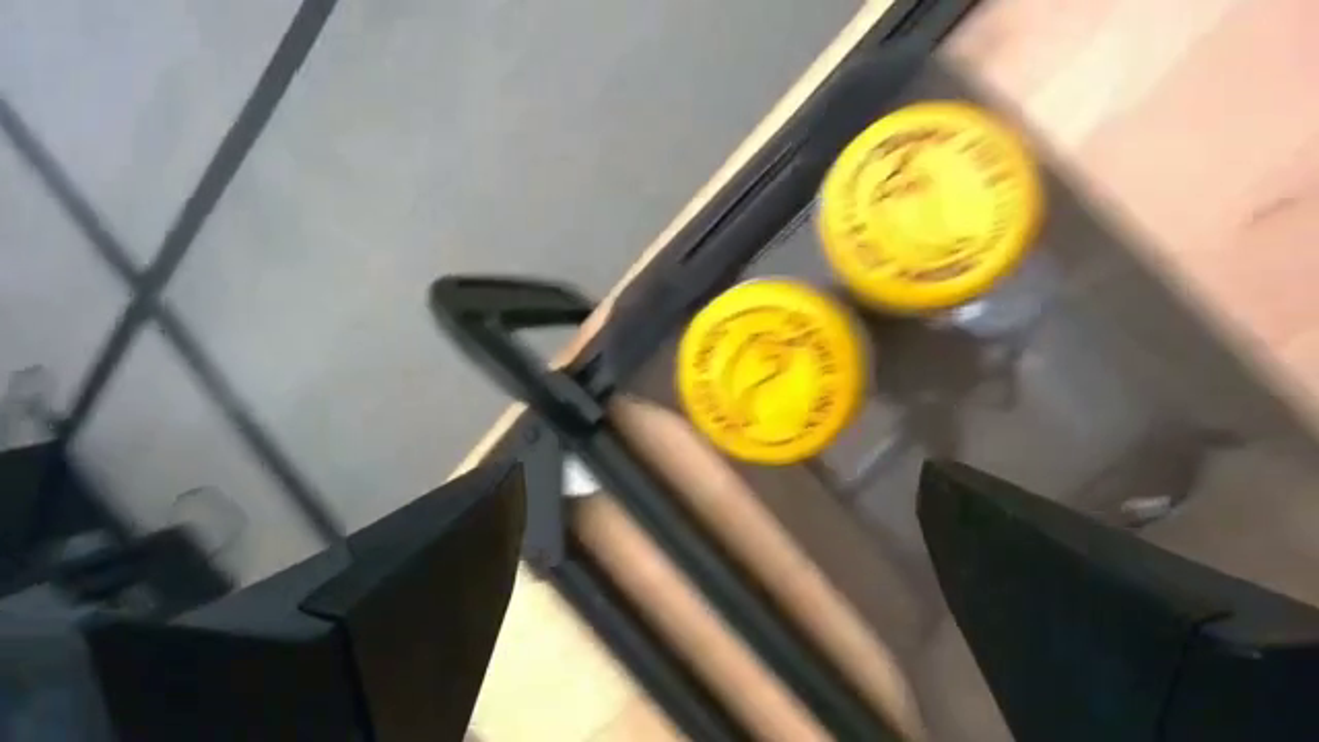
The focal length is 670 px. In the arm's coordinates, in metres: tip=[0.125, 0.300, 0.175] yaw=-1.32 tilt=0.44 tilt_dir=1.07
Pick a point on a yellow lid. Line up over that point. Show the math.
Yellow lid: pixel (932, 194)
Going straight down, the gripper lands at: (788, 439)
Error right in the image ≈ 0.034 m
Error up in the image ≈ 0.059 m
Image right, in the arm's axes = (cos(yaw), sin(yaw)) = (cos(-1.32), sin(-1.32)) = (0.248, -0.969)
Image up, in the arm's axes = (-sin(yaw), cos(yaw)) = (0.969, 0.248)
Move = error right * image right + error up * image up = 0.034 * (0.248, -0.969) + 0.059 * (0.969, 0.248) = (0.066, -0.018) m
New position = tip + move = (0.125, 0.300) + (0.066, -0.018) = (0.191, 0.282) m
Distance to move = sqrt(0.066^2 + (-0.018)^2) = 0.068 m
Lined up before moving (within 0.02 m)? 0.068 >= 0.02, so no
